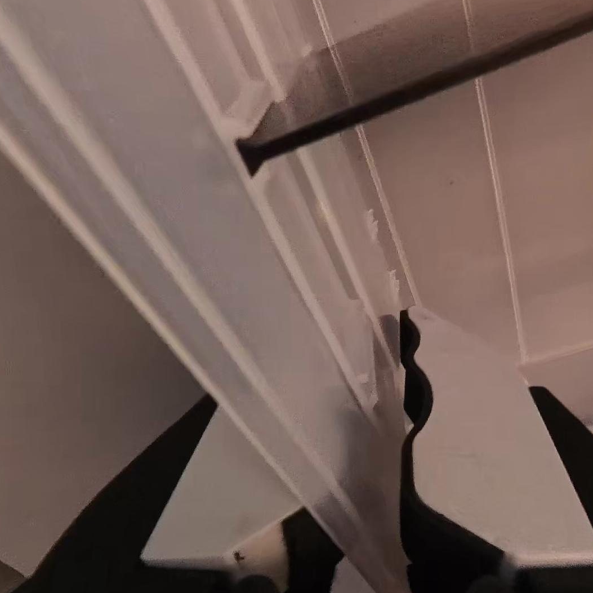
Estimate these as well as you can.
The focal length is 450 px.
[request] Determine the distance from the dark bar located at (x=574, y=31) to the surface at (x=34, y=342).
[reply] 19.9 cm
[request] How far does the bin located at (x=574, y=154) lie from the point of view of this shot?
[reply] 12.7 cm
[request] What's the camera's distance to the dark bar located at (x=574, y=31)?
[reply] 11.1 cm
[request] Work out how far the surface at (x=487, y=222) is from the camera's viewpoint.
[reply] 14.2 cm
